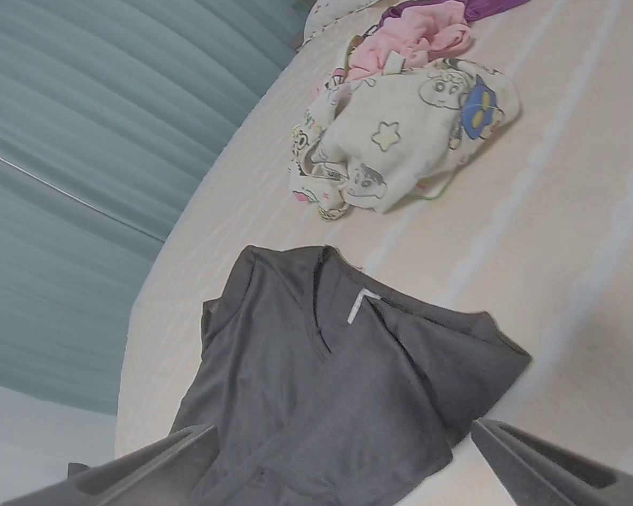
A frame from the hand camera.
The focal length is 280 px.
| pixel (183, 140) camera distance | 5 feet |
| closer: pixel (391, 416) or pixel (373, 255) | pixel (391, 416) |
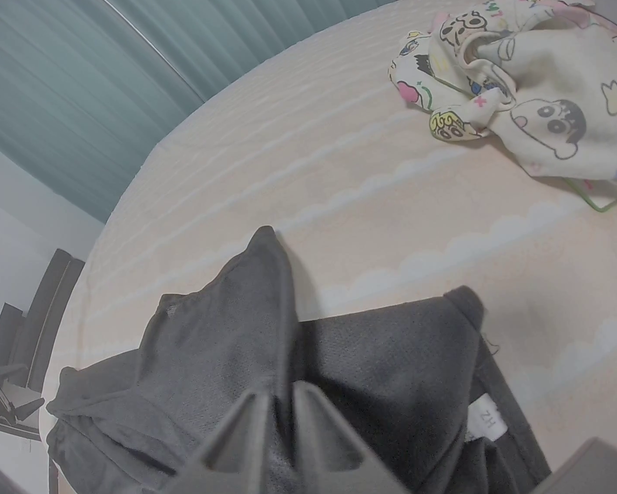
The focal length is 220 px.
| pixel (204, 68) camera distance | 4 feet |
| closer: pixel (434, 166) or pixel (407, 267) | pixel (407, 267) |
